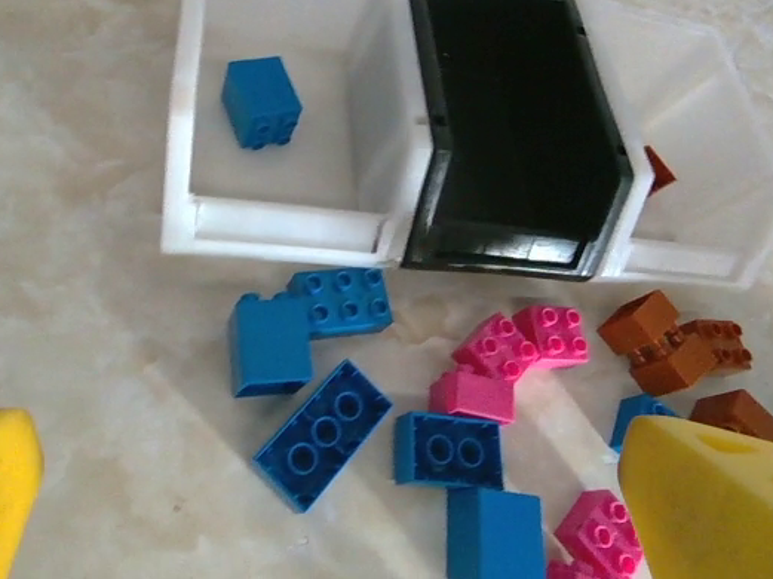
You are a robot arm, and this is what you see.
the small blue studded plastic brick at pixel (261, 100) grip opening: 4 centimetres
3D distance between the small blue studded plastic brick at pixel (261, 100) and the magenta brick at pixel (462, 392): 18 centimetres
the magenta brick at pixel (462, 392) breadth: 2 centimetres
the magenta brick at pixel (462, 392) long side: 4 centimetres
